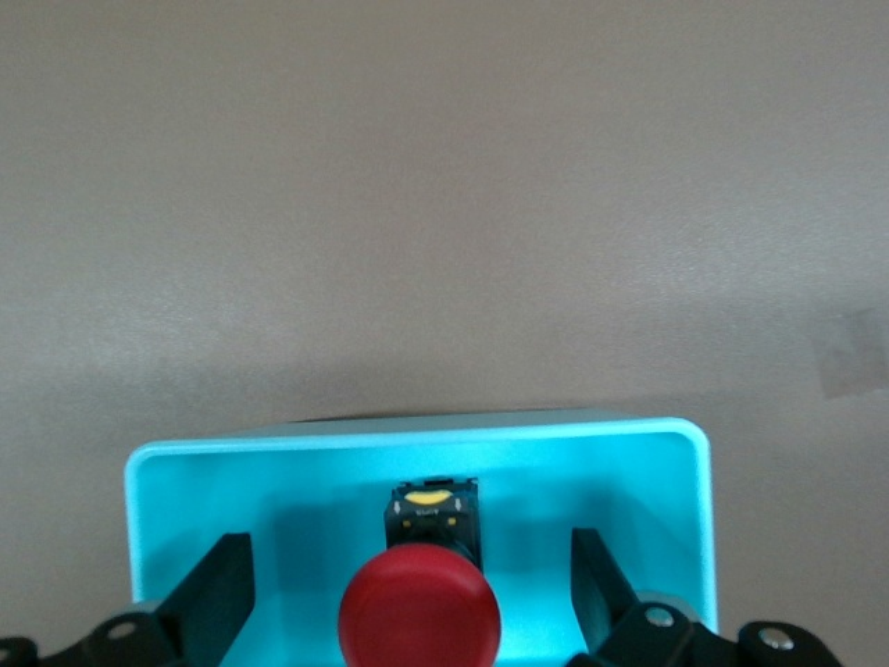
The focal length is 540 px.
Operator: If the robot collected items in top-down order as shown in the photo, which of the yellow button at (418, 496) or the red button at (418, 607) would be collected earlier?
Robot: The yellow button.
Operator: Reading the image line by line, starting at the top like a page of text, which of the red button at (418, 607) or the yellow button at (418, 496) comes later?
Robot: The red button.
